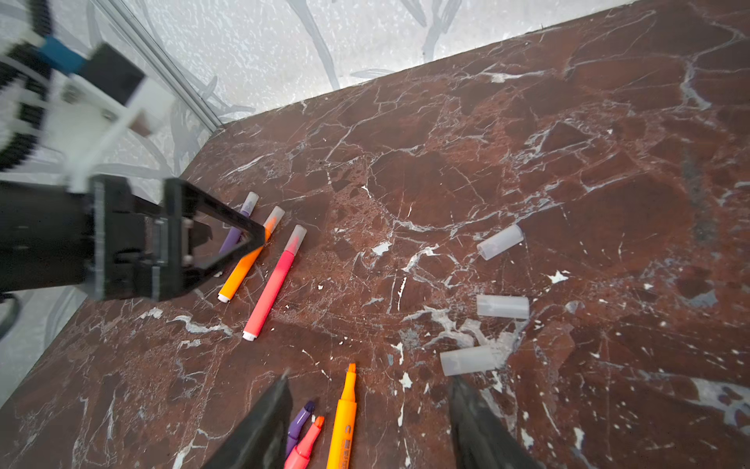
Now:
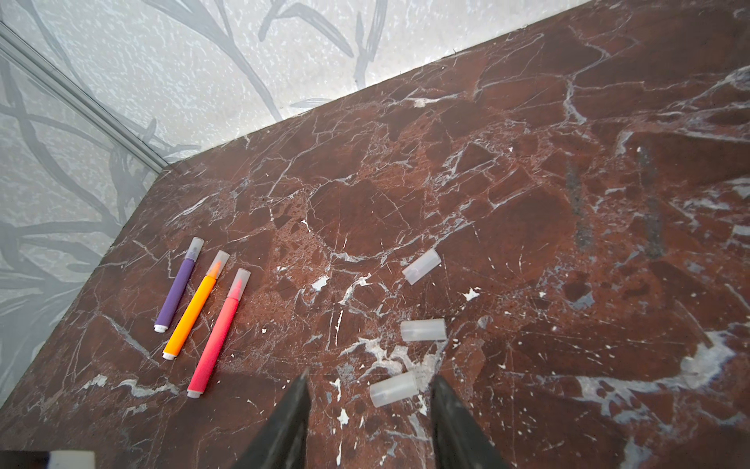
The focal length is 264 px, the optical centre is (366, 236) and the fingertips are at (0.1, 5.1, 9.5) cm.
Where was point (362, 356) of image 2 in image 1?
[428, 324]
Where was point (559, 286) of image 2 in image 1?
[670, 280]
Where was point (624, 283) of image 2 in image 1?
out of view
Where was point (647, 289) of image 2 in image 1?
out of view
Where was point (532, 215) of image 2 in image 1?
[636, 203]
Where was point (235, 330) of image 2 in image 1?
[290, 283]
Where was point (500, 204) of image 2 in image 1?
[596, 188]
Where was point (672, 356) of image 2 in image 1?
out of view
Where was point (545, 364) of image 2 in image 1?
[651, 360]
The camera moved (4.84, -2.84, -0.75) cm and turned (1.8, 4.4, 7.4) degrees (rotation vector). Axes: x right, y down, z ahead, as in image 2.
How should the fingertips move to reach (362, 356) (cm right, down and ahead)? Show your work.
Match in image 1: (428, 324)
Lens distortion: small
With the camera's turn undone = (428, 324) rotated by (-1.8, -4.4, -7.4) degrees = (419, 324)
Disparity in x = 419 - 362 = 57 px
Pixels from centre = 419 - 366 = 53 px
Depth = (focal length * move right - pixels from centre * move ahead) / disparity = (264 * 4.84 - 53 * (-0.75)) / 57 = (1277.76 - (-39.75)) / 57 = 1317.51 / 57 = 23.1 cm
Right of the camera: about -0.4 cm
Down from the camera: about 9.9 cm
From the fingertips = (right, down, depth) - fingertips = (-0.4, 9.9, 23.1) - (0.1, 5.1, 9.5) = (-0.5, 4.8, 13.6) cm
Would closing now pinch that exact spot? no
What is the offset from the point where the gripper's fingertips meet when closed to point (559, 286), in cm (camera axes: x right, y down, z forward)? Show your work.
Match in image 1: (670, 280)
Lens distortion: small
With the camera's turn undone = (670, 280) rotated by (-1.8, -4.4, -7.4) degrees = (631, 249)
Disparity in x = 631 - 559 = 72 px
Pixels from centre = 631 - 366 = 265 px
Depth = (focal length * move right - pixels from centre * move ahead) / disparity = (264 * 4.84 - 265 * (-0.75)) / 72 = (1277.76 - (-198.75)) / 72 = 1476.51 / 72 = 20.5 cm
Right of the camera: about 15.0 cm
Down from the camera: about 3.7 cm
From the fingertips = (right, down, depth) - fingertips = (15.0, 3.7, 20.5) - (0.1, 5.1, 9.5) = (14.9, -1.4, 11.0) cm
Would closing now pinch that exact spot? no
